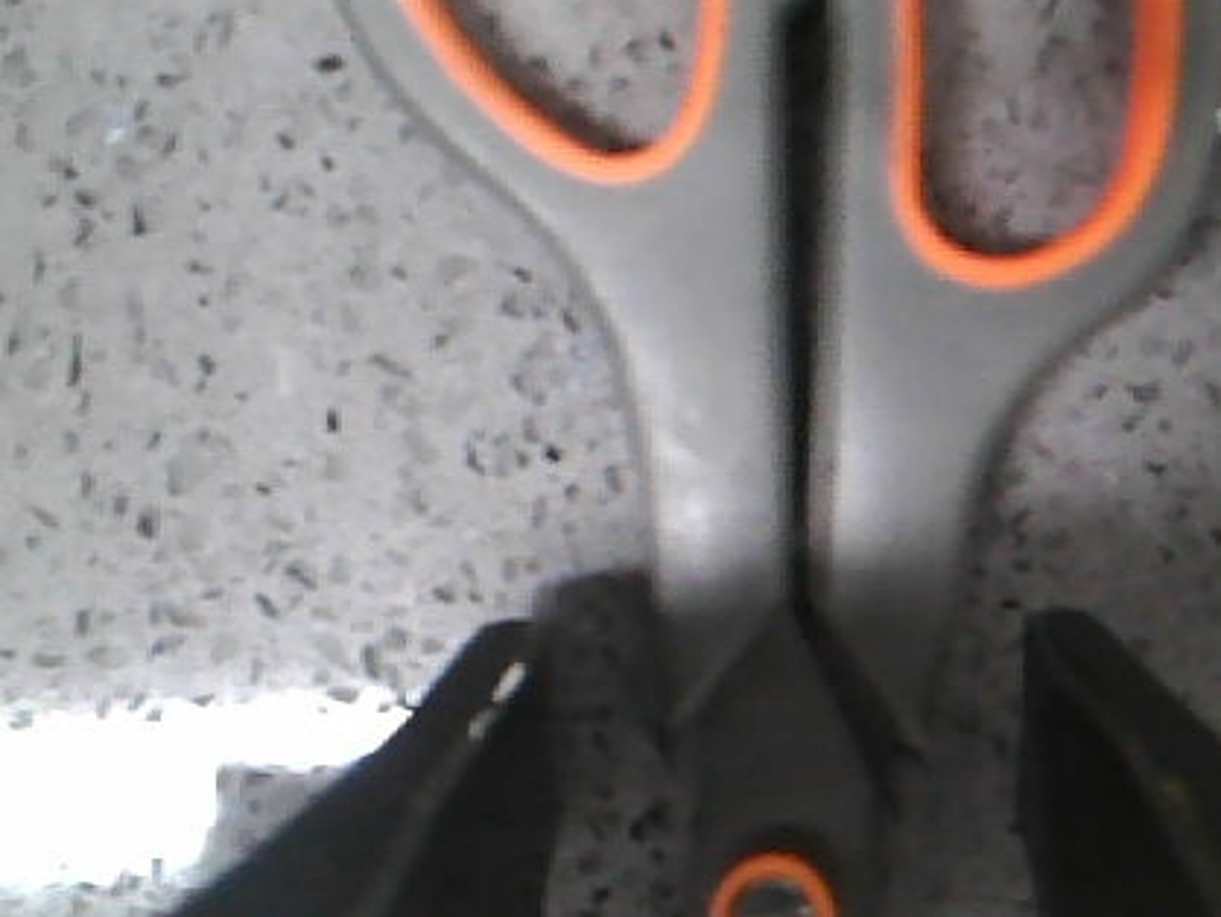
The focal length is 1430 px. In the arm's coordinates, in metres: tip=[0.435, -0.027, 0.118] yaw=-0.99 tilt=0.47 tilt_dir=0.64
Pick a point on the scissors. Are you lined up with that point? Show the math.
Scissors: at (810, 535)
Where the gripper would land: (814, 717)
Gap right in the picture ~ 0.000 m
Gap up in the picture ~ 0.015 m
Picture right, in the arm's axes = (cos(yaw), sin(yaw)) = (cos(-0.99), sin(-0.99)) = (0.549, -0.836)
Picture up, in the arm's axes = (-sin(yaw), cos(yaw)) = (0.836, 0.549)
Move = gap right * picture right + gap up * picture up = 0.000 * (0.549, -0.836) + 0.015 * (0.836, 0.549) = (0.013, 0.008) m
Target = tip + move = (0.435, -0.027) + (0.013, 0.008) = (0.448, -0.019) m
Length of the move = sqrt(0.013**2 + 0.008**2) = 0.015 m
Lined up (within 0.02 m)? 0.015 < 0.02, so yes
